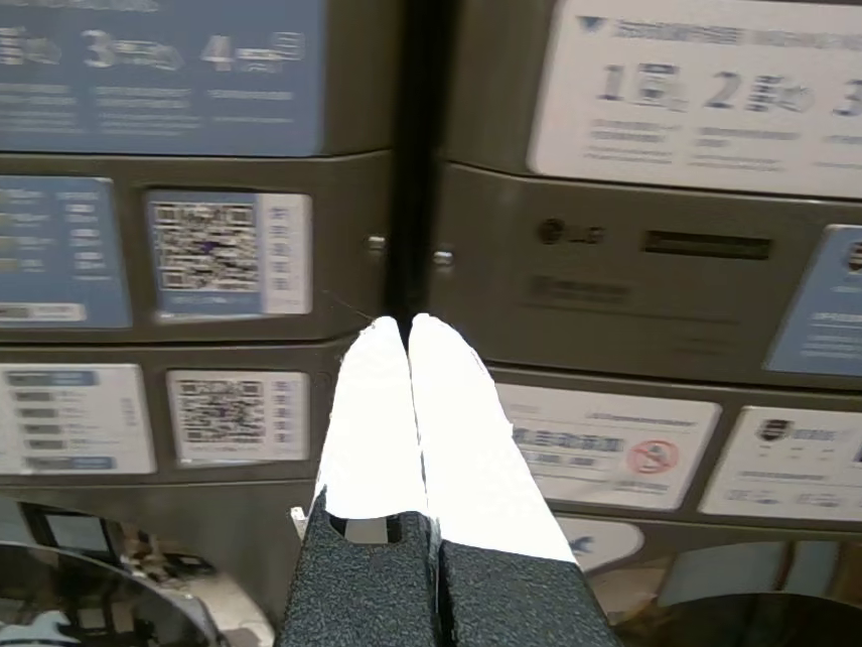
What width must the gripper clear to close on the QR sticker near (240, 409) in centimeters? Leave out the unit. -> 9.9
